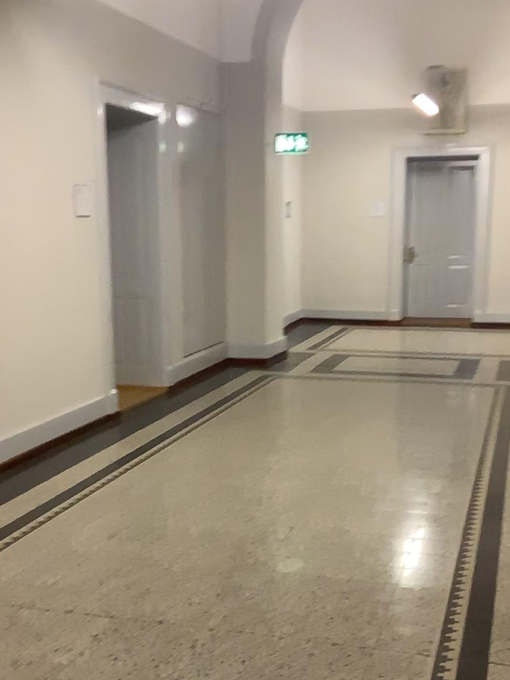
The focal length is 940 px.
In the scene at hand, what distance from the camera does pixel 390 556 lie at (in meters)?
4.11

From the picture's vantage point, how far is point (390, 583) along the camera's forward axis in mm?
3832

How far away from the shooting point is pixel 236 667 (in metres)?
3.12

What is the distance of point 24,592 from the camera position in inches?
148

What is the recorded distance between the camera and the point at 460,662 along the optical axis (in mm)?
3148
